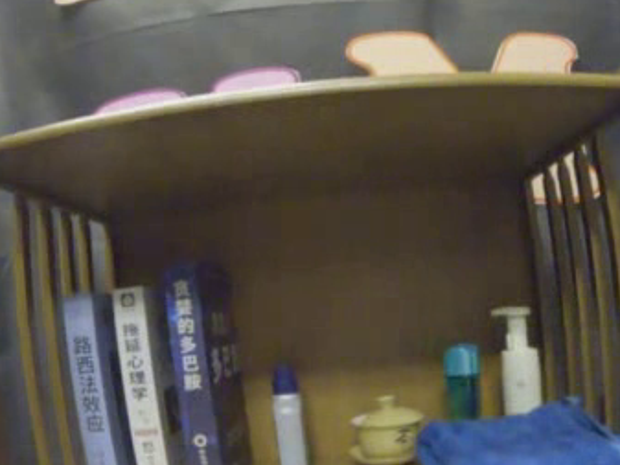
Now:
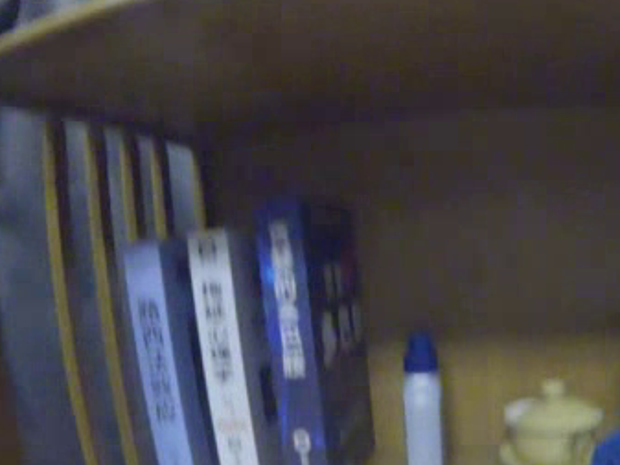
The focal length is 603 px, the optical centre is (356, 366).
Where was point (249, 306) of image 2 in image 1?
[158, 341]
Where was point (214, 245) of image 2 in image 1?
[133, 296]
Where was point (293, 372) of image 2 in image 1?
[192, 388]
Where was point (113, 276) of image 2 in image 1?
[56, 319]
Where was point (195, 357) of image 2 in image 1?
[117, 380]
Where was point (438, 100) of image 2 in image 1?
[295, 187]
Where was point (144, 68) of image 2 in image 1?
[94, 165]
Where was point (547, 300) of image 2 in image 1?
[378, 336]
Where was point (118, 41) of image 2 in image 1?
[85, 148]
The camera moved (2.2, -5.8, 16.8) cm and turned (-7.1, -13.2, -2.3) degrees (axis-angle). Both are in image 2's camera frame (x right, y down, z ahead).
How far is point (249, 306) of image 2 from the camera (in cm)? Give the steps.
Match in image 1: (158, 341)
Lens distortion: too large to triangulate
Estimated depth ≈ 44.8 cm
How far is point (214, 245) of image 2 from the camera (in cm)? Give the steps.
Match in image 1: (133, 296)
Lens distortion: too large to triangulate
Estimated depth ≈ 43.1 cm
